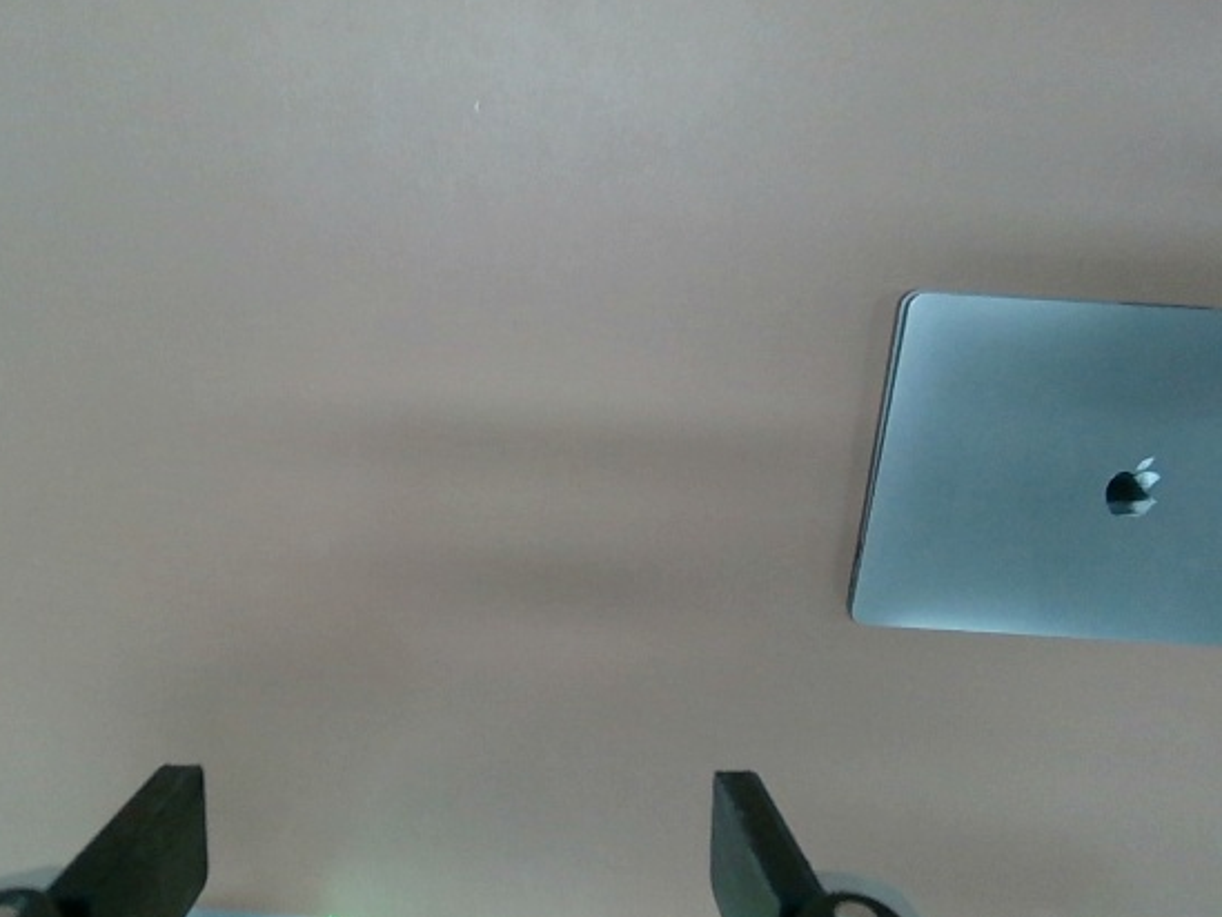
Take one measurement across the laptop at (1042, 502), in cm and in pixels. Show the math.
Actual span ≈ 20.9 cm
Edge pixels: (1035, 633), (1053, 301)
Span in the image = √((1053 - 1035)² + (633 - 301)²) = 332 px
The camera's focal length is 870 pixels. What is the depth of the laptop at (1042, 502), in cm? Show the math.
Depth = focal length · actual span / span in the image = 870 · 20.9 / 332 = 54.8 cm
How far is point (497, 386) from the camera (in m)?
0.52
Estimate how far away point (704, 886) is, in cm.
61.3
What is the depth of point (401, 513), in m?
0.54
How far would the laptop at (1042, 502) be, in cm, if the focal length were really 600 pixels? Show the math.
Depth = focal length · actual span / span in the image = 600 · 20.9 / 332 = 37.8 cm
